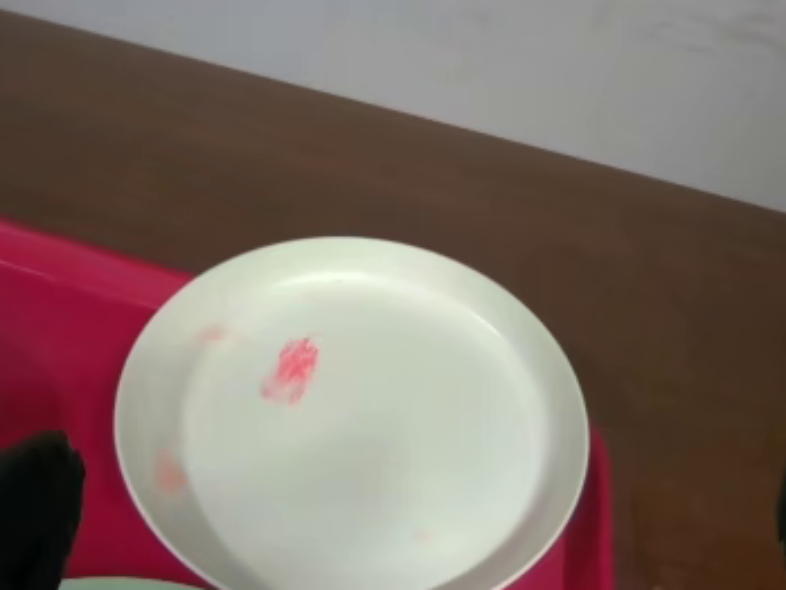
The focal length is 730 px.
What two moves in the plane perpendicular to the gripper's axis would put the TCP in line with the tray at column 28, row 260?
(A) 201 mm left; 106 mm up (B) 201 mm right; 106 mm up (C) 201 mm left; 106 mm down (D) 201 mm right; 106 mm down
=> (C) 201 mm left; 106 mm down
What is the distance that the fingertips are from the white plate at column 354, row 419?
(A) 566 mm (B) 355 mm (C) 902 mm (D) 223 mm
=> (D) 223 mm
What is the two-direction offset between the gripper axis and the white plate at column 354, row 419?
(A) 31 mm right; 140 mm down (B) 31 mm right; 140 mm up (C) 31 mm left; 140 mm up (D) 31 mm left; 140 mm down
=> (D) 31 mm left; 140 mm down
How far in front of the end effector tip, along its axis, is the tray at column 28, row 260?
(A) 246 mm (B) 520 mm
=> (A) 246 mm
